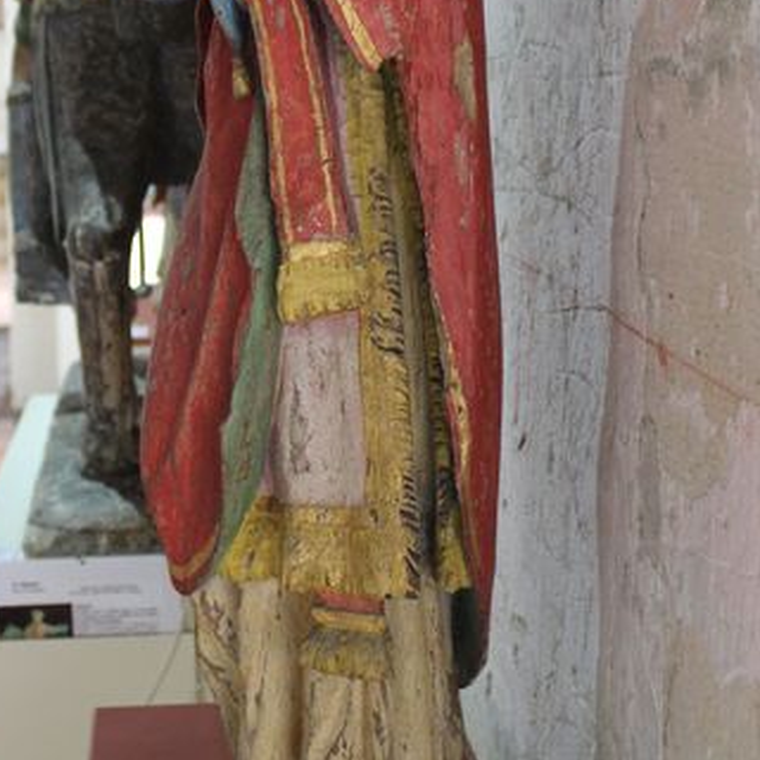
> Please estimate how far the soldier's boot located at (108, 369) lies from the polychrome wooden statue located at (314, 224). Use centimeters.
118.7 centimeters
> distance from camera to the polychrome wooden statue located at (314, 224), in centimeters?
204.3 centimeters
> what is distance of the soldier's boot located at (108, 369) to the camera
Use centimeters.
319.1 centimeters
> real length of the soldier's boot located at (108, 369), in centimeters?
28.7 centimeters
